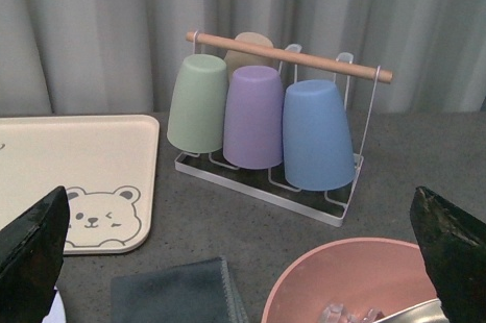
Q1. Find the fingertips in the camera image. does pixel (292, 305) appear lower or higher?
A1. lower

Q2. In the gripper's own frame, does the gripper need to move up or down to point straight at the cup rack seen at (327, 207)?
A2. down

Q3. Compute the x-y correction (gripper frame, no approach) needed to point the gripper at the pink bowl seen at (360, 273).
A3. right 12.9 cm and down 22.9 cm

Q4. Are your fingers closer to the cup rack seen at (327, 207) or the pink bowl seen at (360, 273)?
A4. the pink bowl

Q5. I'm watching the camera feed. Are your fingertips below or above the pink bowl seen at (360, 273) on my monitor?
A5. above

